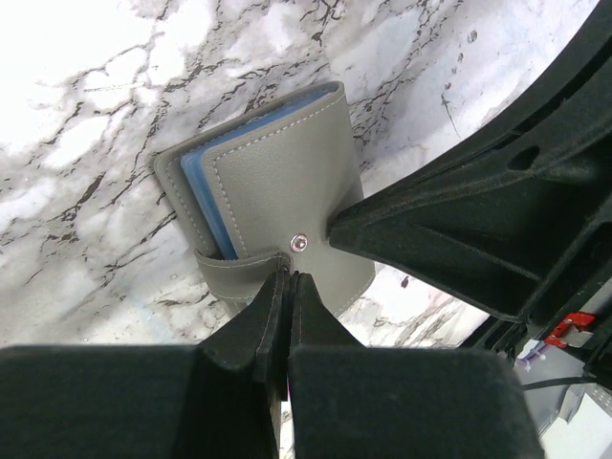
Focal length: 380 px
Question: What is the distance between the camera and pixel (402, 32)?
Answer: around 17.7 cm

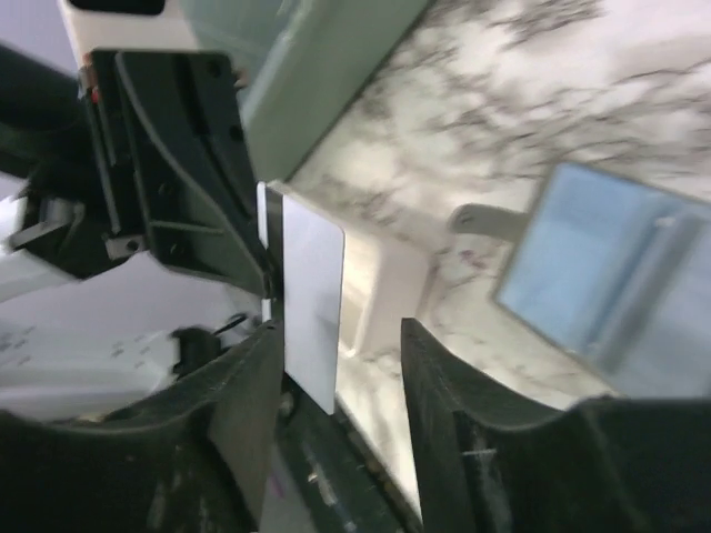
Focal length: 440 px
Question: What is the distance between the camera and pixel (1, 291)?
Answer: around 33.6 cm

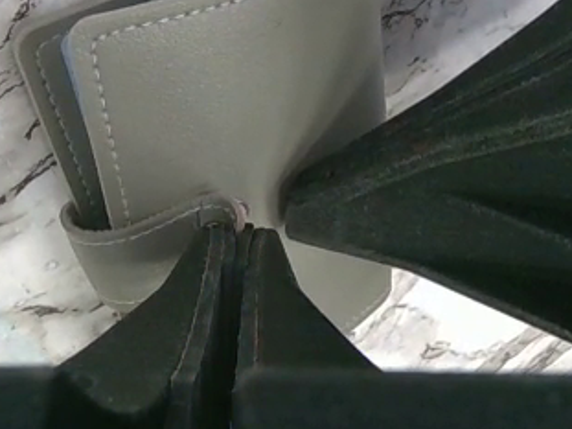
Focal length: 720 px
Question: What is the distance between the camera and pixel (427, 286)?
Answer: around 25.3 cm

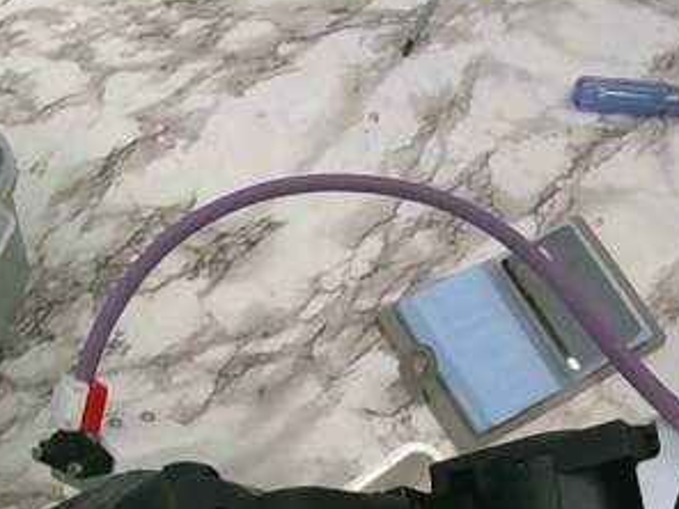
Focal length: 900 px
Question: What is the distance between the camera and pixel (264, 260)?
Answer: around 56.8 cm

